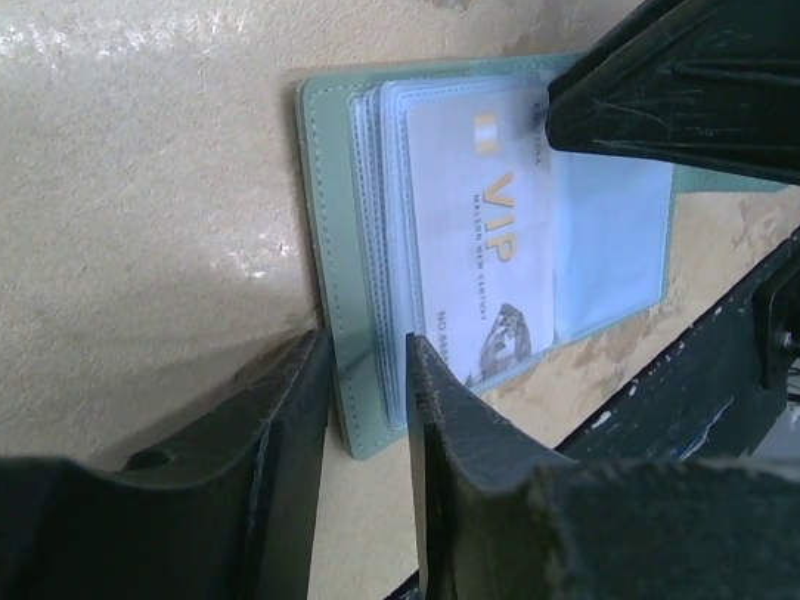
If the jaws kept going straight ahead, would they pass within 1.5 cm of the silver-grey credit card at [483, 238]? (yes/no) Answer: no
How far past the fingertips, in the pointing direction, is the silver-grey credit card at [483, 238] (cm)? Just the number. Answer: 3.2
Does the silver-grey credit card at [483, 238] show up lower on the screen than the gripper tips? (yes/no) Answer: no
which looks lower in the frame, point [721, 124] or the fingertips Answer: the fingertips
